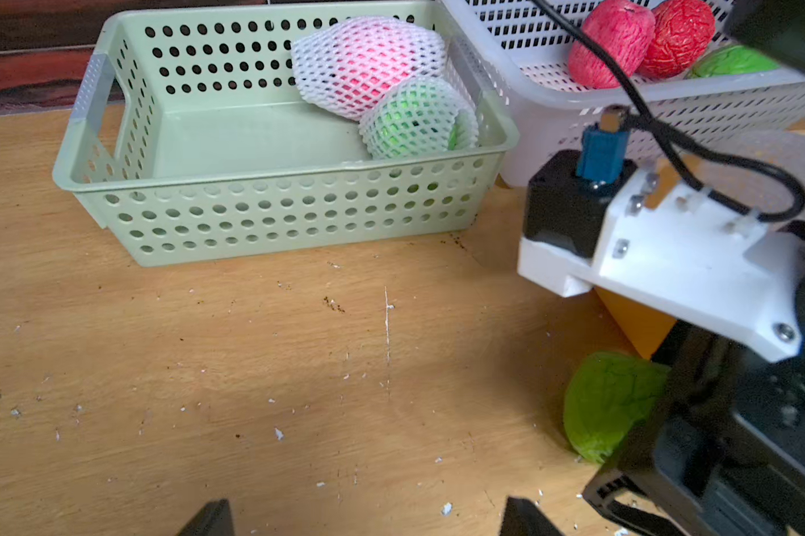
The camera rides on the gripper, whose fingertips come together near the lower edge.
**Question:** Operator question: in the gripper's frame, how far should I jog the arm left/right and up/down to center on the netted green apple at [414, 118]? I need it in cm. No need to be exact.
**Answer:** Right: 4 centimetres and up: 8 centimetres.

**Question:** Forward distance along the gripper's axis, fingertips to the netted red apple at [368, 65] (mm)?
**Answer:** 304 millimetres.

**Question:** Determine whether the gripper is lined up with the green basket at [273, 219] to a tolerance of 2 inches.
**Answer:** No.

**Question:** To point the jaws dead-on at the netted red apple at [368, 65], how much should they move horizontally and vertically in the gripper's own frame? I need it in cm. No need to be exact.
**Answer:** Right: 1 centimetre and up: 11 centimetres.

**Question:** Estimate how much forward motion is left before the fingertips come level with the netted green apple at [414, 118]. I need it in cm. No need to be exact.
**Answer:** 25 centimetres.

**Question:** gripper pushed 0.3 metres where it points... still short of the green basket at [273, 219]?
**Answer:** No.

